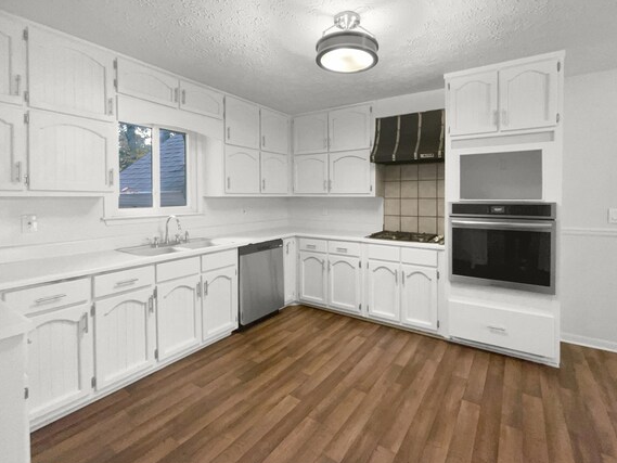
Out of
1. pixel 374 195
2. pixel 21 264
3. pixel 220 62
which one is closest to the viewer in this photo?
pixel 21 264

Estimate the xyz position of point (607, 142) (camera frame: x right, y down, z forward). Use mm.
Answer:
(2576, -765, 2703)

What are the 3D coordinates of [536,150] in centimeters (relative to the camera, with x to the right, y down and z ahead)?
(178, -63, 247)

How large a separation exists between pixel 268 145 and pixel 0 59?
7.85 feet

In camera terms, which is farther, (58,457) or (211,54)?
(211,54)

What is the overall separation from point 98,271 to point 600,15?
11.4 ft

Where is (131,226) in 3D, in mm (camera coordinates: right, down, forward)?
(-1539, -48, 2929)

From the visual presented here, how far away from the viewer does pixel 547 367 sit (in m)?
2.51

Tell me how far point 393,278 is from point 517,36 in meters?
2.20

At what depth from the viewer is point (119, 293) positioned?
7.42 ft

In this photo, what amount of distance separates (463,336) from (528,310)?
57 cm

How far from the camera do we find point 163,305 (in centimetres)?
255

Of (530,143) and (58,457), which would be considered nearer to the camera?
(58,457)

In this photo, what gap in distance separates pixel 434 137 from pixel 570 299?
6.47 ft

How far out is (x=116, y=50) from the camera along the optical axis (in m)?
2.49

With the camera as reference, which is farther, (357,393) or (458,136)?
(458,136)

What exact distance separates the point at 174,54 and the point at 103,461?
2644 mm

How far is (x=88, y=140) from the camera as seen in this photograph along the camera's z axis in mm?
2361

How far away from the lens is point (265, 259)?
11.5 ft

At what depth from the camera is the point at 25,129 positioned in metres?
2.07

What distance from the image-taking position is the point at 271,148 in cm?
402

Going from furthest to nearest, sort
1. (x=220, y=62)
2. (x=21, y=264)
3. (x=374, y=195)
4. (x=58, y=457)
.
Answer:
(x=374, y=195), (x=220, y=62), (x=21, y=264), (x=58, y=457)

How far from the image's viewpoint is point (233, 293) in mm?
3179
